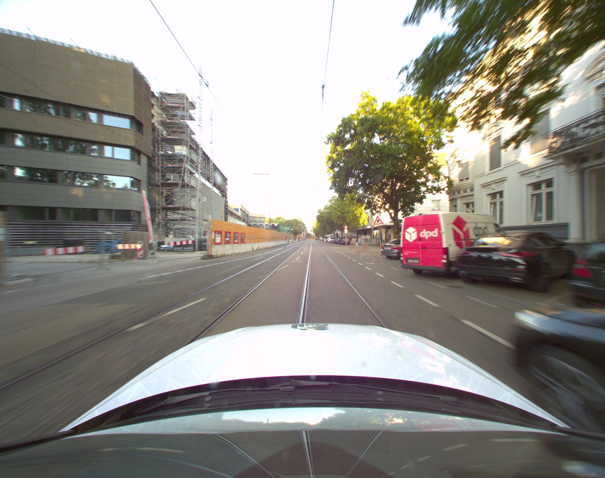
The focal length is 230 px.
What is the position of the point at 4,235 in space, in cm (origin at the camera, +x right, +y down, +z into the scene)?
(-1067, -9, 798)

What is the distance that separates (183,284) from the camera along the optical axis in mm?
7482

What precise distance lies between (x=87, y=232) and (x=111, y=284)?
2067 centimetres

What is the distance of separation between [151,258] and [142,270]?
604 cm

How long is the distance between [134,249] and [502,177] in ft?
81.7

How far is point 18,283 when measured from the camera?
8.13 m

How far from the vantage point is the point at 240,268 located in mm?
11311

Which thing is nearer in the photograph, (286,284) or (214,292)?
(214,292)

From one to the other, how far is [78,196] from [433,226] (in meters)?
30.0

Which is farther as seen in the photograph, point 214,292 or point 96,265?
point 96,265

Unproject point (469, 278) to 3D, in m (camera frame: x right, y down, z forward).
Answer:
(5.50, 1.35, 7.66)

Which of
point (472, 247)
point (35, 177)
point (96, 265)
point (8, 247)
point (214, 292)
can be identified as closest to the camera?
point (214, 292)

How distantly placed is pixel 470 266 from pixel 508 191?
34.1ft

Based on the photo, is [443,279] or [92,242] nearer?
[443,279]

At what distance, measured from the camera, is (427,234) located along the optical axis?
338 inches

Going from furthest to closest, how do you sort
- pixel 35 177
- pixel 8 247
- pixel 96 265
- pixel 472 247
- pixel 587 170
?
pixel 35 177 > pixel 96 265 > pixel 587 170 > pixel 8 247 > pixel 472 247

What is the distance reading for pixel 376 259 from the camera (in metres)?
15.9

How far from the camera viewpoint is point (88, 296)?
6.27 m

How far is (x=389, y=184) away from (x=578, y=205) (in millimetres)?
9781

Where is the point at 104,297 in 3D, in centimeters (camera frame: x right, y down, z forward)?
(-543, 158, 609)

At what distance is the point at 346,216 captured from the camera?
39.5 metres

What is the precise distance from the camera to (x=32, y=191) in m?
20.4

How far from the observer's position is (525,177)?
12458 mm
